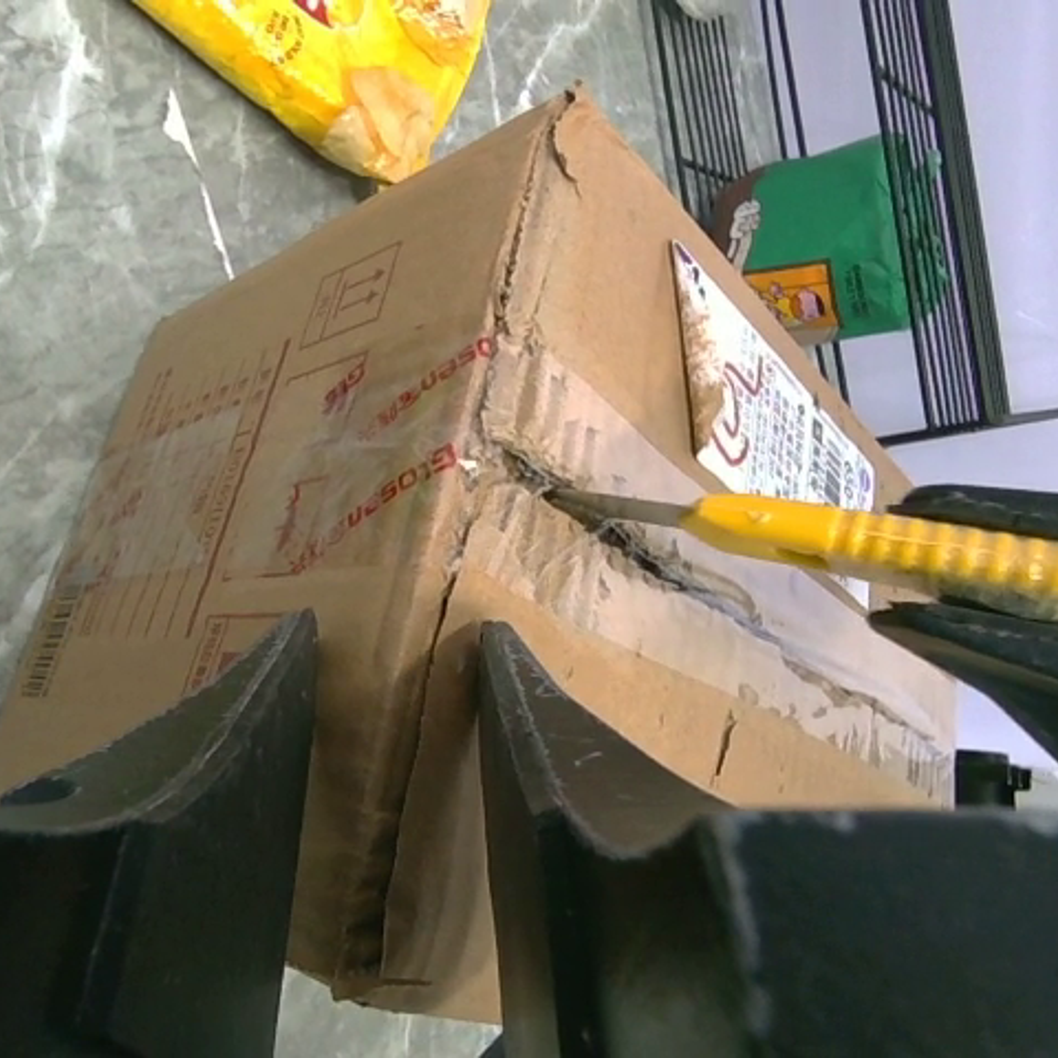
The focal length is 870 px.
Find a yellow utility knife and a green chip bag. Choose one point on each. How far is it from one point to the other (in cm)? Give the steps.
Yellow utility knife: pixel (1034, 578), depth ≈ 12.5 cm
Green chip bag: pixel (810, 230), depth ≈ 53.4 cm
Offset in the image plane ≈ 24.6 cm
Depth offset = 53.4 − 12.5 = 40.9 cm
Total distance = √(offset in the image plane² + depth offset²) = √(24.6² + 40.9²) = 47.7 cm
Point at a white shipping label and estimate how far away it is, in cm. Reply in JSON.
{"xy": [770, 441], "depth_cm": 22.6}
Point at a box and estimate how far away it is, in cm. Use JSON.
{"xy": [342, 430], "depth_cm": 17.8}
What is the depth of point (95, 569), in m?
0.244
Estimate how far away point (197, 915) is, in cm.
7.5
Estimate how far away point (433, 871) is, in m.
0.136
